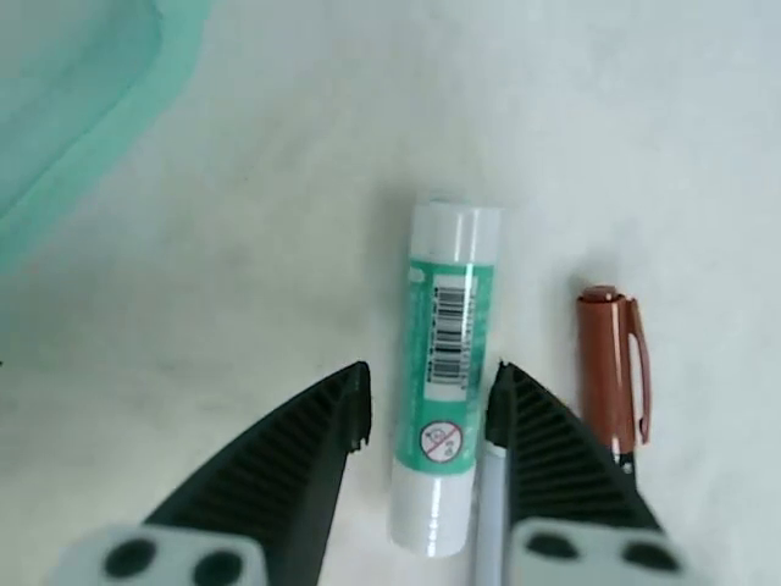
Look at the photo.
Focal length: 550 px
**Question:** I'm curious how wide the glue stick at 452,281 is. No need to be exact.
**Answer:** 21 millimetres

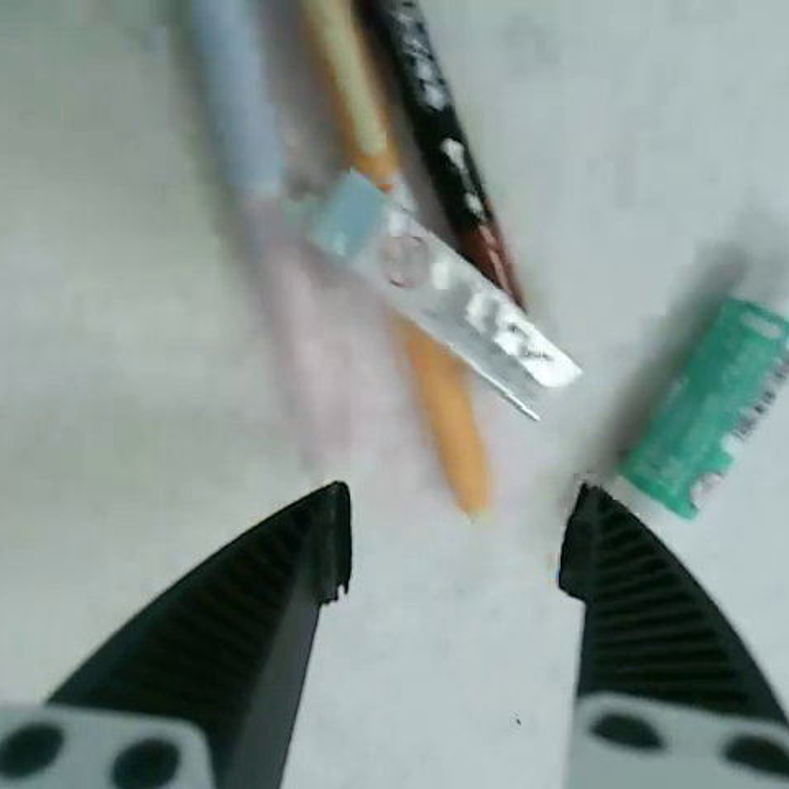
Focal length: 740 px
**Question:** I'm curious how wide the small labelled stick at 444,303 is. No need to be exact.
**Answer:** 16 millimetres

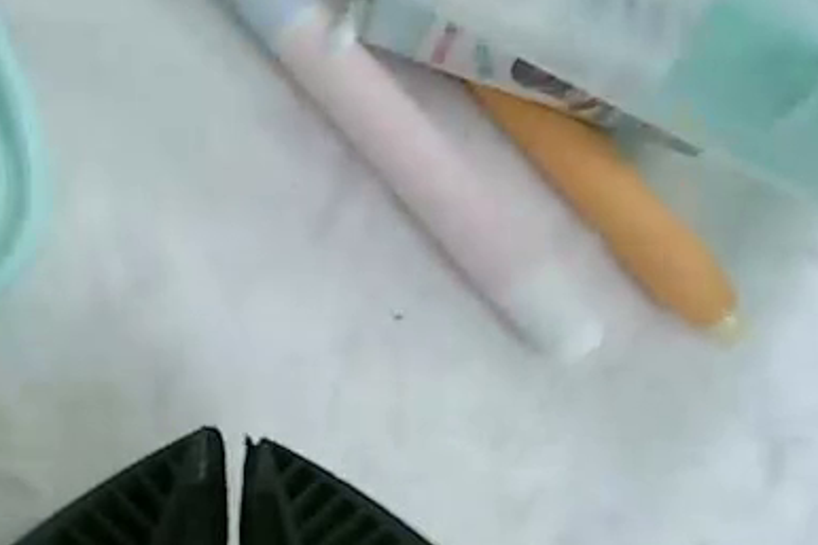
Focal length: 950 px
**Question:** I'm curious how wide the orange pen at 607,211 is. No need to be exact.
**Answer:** 12 millimetres

